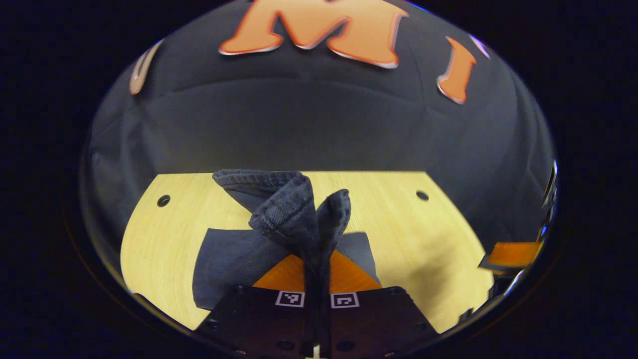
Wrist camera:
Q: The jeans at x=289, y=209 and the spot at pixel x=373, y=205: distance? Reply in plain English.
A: Taking depth into account, the jeans at x=289, y=209 and the spot at pixel x=373, y=205 are 21.3 cm apart.
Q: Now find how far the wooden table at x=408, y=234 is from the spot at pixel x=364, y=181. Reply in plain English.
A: Going straight from the spot at pixel x=364, y=181 to the wooden table at x=408, y=234 covers 15.7 cm.
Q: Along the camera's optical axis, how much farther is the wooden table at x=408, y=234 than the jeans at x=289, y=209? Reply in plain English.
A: The difference in camera distance, the wooden table at x=408, y=234 minus the jeans at x=289, y=209, is 12.9 cm.
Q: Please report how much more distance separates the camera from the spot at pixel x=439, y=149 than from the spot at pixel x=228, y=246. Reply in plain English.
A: The range offset of the spot at pixel x=439, y=149 beyond the spot at pixel x=228, y=246 is 14.0 cm.
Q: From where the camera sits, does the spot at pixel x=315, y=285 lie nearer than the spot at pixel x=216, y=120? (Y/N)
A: Y
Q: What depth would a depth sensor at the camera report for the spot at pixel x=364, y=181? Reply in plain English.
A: Measured from the camera, the spot at pixel x=364, y=181 is 33.2 cm away.
